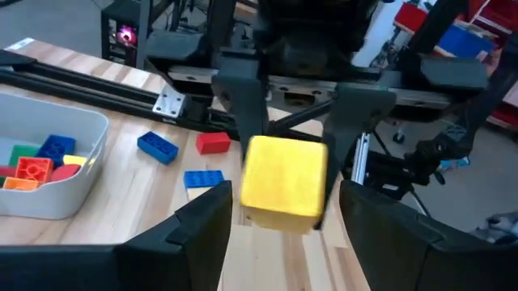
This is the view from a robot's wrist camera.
| the blue block near (151, 144) offset left or right | Left by 8.1 in. |
| nearer jaws the yellow block near (283, 185) vs the stubby orange block near (29, 183) | The yellow block. |
| lateral correction for the red block near (213, 142) | Left. |
| the blue block near (151, 144) depth value | 18.2 in. |
| camera depth of the red block near (213, 142) | 20.0 in. |
